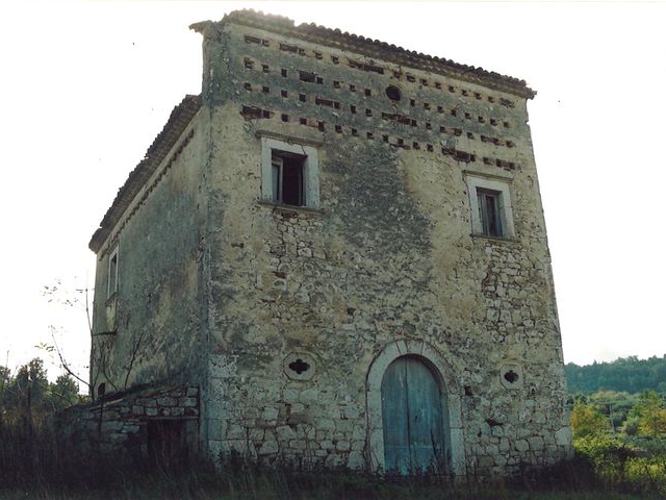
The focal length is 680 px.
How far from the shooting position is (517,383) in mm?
11920

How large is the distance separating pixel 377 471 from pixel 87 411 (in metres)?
4.31

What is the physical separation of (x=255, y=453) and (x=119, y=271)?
7.16 m

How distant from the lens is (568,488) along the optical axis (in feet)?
34.4

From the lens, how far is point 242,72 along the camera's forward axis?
11.3 metres

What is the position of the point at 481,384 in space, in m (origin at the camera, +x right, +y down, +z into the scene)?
(2.50, 2.28, 11.57)

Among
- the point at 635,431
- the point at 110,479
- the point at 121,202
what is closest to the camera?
the point at 110,479

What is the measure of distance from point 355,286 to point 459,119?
4303mm

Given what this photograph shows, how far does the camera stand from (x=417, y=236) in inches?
470

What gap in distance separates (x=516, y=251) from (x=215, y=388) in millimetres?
6296

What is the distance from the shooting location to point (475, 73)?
13.5 meters

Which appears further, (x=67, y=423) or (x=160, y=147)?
(x=160, y=147)

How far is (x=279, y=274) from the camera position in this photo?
10.6m

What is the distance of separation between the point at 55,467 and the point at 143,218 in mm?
6548

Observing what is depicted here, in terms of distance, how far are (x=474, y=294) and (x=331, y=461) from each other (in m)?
3.99

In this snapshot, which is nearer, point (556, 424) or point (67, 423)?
point (67, 423)

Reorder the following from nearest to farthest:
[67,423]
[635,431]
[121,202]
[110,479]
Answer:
[110,479]
[67,423]
[121,202]
[635,431]

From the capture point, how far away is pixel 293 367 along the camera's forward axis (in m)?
10.3

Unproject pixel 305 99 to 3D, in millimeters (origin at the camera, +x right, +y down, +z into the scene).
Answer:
(-476, -2595, 11758)

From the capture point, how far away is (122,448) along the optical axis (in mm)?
9309

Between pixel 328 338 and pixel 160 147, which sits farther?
pixel 160 147

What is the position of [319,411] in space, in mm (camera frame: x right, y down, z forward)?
(-195, 2425, 10217)

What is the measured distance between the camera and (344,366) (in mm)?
10608
